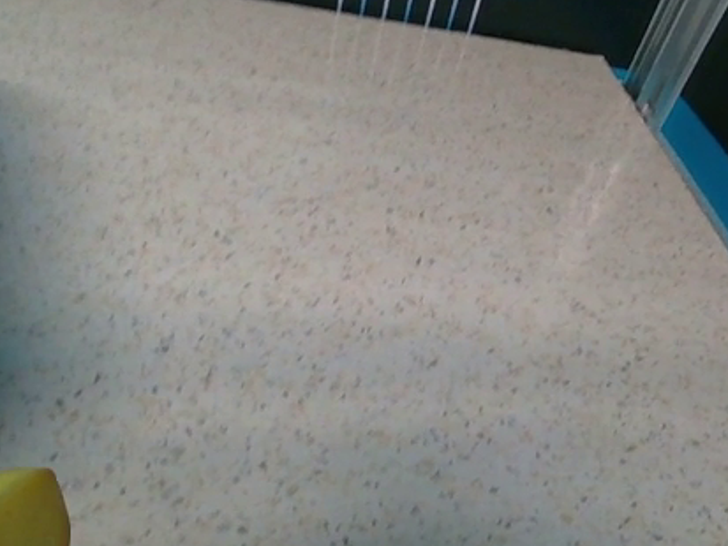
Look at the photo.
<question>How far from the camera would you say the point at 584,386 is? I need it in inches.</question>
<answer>12.1</answer>
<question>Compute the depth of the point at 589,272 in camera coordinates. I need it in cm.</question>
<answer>36.5</answer>
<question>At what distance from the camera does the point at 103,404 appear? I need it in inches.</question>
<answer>10.2</answer>
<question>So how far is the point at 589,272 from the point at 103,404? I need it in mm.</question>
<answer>246</answer>
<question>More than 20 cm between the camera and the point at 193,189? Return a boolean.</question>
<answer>true</answer>
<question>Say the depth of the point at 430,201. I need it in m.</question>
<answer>0.383</answer>
